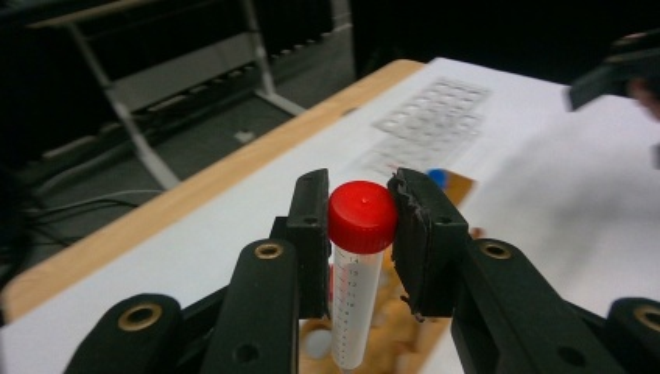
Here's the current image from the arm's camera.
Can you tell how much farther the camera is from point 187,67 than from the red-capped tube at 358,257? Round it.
5 feet

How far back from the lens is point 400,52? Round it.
5 feet

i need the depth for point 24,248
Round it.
4 feet

